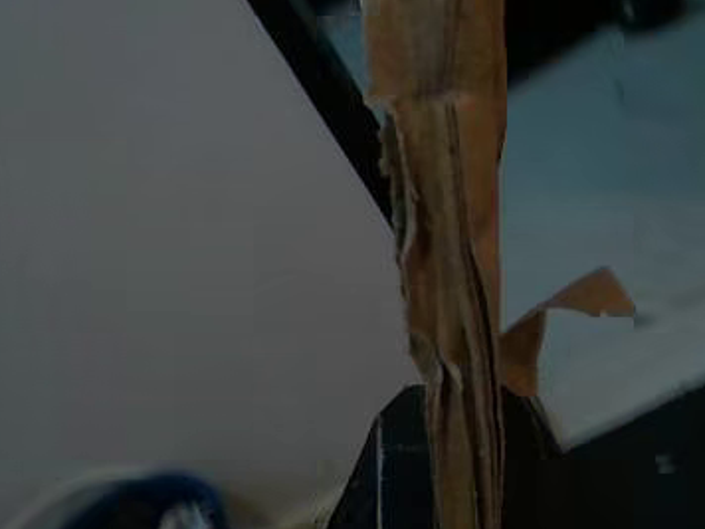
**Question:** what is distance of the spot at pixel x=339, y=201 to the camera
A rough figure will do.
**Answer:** 86 cm

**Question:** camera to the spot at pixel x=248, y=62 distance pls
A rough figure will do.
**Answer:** 79 cm

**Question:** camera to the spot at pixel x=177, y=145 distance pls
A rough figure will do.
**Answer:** 83 cm

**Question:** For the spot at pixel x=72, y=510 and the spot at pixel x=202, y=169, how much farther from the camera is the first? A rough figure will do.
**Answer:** 18 cm

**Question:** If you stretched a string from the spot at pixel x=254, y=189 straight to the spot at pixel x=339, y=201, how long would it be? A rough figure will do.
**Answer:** 9 cm

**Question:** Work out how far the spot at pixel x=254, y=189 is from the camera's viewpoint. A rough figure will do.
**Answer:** 85 cm

